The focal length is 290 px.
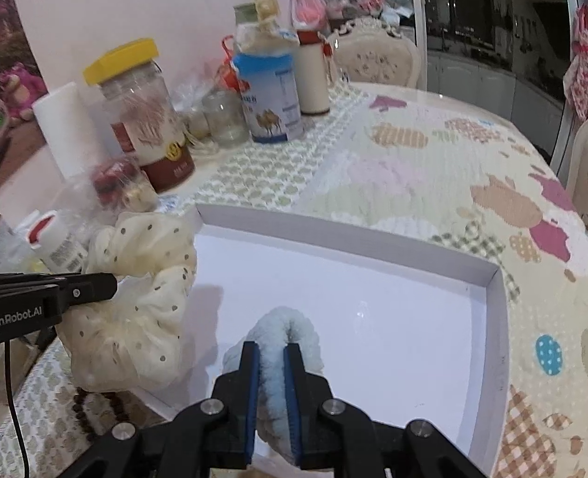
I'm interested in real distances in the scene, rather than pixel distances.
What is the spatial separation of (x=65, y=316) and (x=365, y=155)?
426mm

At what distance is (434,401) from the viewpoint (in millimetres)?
165

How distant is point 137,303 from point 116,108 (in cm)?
33.5

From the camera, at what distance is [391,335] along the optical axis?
20.9 centimetres

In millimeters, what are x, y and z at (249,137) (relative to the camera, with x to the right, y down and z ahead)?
(-82, -199, 530)

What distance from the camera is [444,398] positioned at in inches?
6.47

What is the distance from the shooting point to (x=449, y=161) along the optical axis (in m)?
0.405

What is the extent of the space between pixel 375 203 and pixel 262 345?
26.7 cm

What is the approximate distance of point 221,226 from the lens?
1.085 feet

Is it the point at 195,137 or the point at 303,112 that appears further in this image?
the point at 303,112

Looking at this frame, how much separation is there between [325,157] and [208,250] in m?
0.236

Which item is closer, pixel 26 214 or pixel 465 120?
pixel 26 214

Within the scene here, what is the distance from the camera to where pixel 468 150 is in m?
0.431

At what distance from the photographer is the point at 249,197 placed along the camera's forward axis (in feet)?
1.229

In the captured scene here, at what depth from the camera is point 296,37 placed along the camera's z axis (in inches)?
14.41

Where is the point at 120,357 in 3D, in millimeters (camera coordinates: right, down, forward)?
(-96, 64, 128)

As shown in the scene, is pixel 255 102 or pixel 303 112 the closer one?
pixel 255 102
